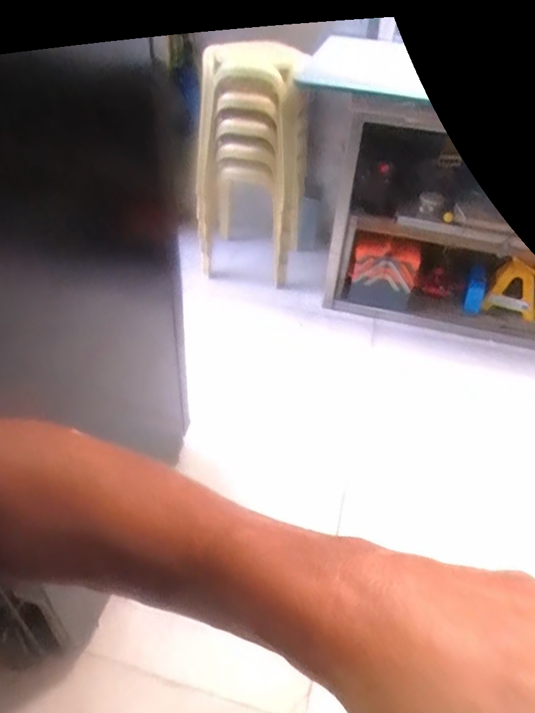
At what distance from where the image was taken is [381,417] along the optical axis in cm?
154.7

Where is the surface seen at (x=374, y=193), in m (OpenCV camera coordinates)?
(0.294, -0.446, 1.393)

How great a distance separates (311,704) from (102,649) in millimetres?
402

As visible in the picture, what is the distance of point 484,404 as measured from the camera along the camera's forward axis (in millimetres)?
1528

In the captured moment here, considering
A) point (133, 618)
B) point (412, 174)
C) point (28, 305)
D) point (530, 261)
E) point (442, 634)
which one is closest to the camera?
point (442, 634)

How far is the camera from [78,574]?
231mm

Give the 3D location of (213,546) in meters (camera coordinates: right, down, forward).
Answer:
(-0.019, 0.068, 0.181)

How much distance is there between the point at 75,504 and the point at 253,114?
50.99 inches

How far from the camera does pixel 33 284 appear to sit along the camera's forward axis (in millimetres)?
841

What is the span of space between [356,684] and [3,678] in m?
1.053

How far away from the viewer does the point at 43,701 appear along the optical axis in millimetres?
896

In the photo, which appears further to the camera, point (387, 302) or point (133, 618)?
point (387, 302)

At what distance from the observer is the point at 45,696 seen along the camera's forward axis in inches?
35.52

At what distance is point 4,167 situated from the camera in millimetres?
602

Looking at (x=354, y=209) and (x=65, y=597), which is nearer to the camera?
(x=65, y=597)

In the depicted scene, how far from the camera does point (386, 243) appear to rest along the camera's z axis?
57.55 inches

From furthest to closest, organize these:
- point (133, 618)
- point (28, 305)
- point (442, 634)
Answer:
point (133, 618) → point (28, 305) → point (442, 634)

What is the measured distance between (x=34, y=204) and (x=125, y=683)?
84.1 centimetres

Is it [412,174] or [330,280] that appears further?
[330,280]

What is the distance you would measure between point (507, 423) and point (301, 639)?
1525 millimetres

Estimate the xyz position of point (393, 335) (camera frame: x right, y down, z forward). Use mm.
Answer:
(390, -65, 1579)

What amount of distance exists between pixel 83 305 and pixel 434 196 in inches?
39.00

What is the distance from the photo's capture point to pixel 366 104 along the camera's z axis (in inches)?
46.80
